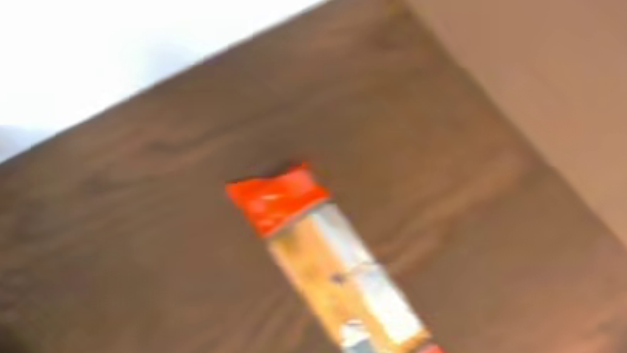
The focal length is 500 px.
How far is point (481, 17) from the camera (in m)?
0.576
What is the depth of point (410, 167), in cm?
59.2
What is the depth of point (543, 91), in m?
0.554
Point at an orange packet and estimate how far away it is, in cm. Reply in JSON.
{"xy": [347, 302], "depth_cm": 50.4}
